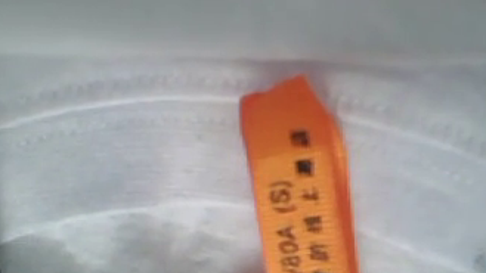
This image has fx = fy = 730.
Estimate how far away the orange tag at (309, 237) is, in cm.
11.1
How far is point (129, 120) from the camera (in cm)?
11.5
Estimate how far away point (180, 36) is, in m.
0.112
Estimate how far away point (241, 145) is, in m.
0.114
